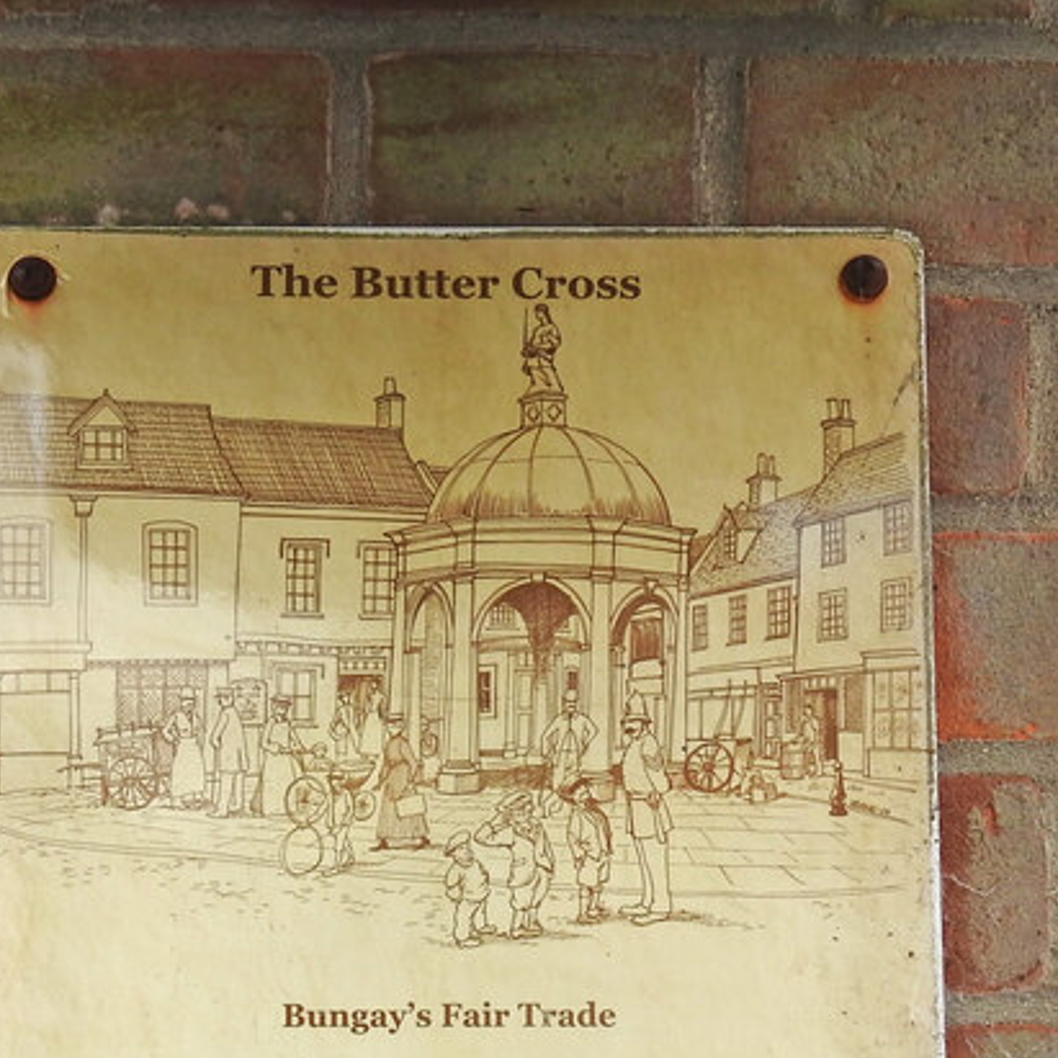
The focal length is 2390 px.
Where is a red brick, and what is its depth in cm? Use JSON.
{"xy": [534, 140], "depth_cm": 75.1}
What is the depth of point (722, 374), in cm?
74.7
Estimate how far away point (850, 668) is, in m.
0.744
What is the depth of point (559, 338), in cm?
74.5
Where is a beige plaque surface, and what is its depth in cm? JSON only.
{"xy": [446, 933], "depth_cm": 73.9}
